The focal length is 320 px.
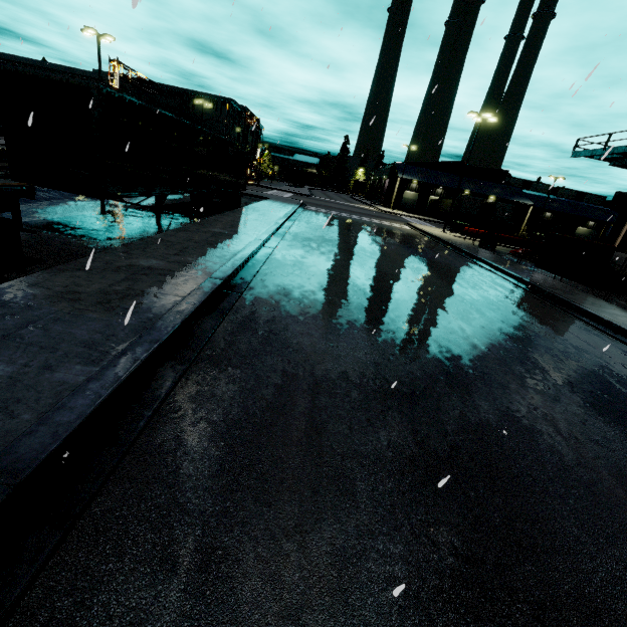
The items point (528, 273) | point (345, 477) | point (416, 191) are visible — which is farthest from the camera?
point (416, 191)

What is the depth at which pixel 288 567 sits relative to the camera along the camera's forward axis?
7.73 ft

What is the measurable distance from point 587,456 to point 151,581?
5081 mm

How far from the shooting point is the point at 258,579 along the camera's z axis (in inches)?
88.6

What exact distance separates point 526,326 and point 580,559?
7.32 metres

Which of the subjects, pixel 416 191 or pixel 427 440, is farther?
pixel 416 191

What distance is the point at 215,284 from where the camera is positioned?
6.50 metres

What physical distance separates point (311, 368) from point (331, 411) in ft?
3.14

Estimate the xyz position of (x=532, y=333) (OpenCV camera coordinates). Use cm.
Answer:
(576, 51, 853)

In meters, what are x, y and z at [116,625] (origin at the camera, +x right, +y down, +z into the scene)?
(-1.17, 1.84, 1.89)

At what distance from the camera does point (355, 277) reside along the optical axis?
404 inches

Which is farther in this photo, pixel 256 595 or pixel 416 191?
pixel 416 191

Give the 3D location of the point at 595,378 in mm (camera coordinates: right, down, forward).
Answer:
(5734, 1317, 6603)

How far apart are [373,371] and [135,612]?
3.90 meters

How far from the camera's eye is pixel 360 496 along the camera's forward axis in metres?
3.01

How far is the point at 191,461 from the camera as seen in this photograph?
300cm

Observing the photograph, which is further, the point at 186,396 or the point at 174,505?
the point at 186,396

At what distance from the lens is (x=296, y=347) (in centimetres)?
539

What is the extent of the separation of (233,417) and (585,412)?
18.3 ft

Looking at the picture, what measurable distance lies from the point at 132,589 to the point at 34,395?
2.01 metres

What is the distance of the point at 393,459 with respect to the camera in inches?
138

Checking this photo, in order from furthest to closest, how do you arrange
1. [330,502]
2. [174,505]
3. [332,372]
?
1. [332,372]
2. [330,502]
3. [174,505]

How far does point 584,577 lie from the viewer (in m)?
2.73
